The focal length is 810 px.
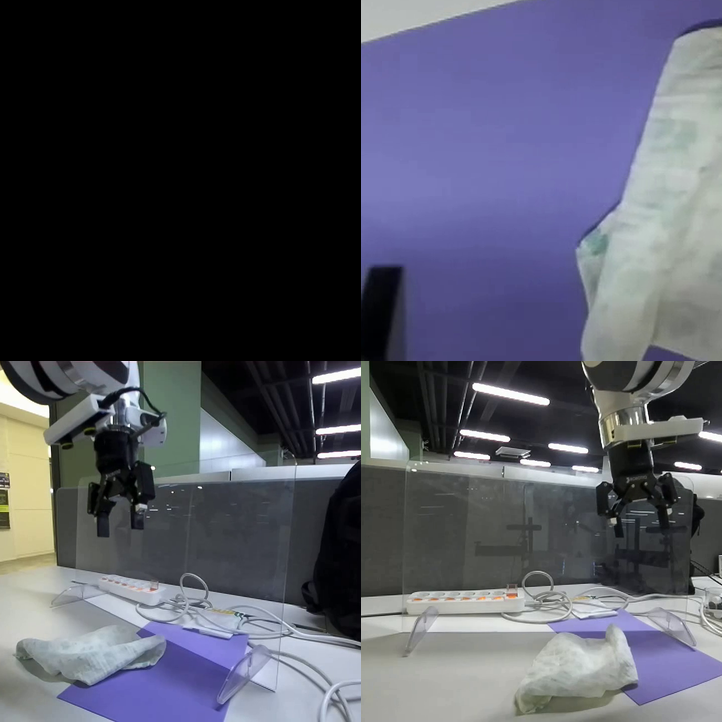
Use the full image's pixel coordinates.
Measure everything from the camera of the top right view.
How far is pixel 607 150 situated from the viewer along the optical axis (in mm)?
420

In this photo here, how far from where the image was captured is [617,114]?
1.366 feet

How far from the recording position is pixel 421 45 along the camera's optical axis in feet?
1.384

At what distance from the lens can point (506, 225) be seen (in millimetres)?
431

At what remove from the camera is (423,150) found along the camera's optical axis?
1.411 feet

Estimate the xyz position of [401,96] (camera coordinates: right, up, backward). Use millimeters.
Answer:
(-74, 44, -427)

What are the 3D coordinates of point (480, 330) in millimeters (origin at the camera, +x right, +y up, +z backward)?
(-34, -82, -442)

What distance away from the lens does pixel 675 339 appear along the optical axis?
42.4 cm

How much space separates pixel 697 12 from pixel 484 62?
0.353ft

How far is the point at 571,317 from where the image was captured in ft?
1.427

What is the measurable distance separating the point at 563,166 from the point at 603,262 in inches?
2.10

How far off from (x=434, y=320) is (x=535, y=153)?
0.357ft

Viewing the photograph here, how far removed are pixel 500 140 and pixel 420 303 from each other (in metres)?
0.102

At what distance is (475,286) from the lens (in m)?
0.438
